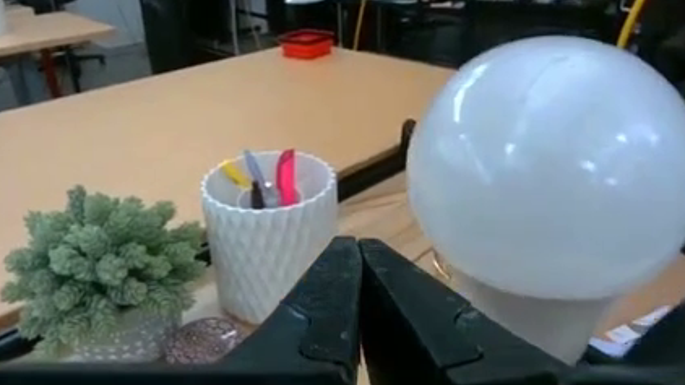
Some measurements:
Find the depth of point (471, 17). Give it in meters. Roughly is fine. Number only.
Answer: 2.38
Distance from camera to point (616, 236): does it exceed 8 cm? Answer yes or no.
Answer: Yes.
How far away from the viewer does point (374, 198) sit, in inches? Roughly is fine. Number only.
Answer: 27
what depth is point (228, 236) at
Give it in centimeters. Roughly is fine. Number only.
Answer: 44
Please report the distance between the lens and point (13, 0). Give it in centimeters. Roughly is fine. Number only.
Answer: 275
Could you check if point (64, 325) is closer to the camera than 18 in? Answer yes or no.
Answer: Yes.
